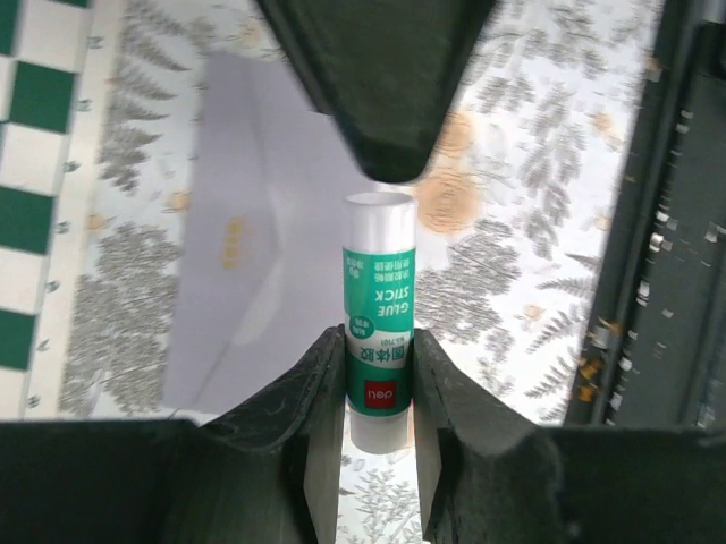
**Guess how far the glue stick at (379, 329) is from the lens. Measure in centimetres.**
12.5cm

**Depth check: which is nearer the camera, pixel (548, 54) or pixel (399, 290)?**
pixel (399, 290)

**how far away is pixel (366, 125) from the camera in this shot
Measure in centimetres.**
8.4cm

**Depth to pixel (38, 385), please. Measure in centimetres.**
31.2cm

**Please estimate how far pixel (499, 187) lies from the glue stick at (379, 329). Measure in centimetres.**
20.8cm

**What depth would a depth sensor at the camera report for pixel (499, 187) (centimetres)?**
30.4cm

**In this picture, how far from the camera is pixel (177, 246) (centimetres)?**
30.5cm

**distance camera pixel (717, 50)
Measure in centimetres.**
29.4cm

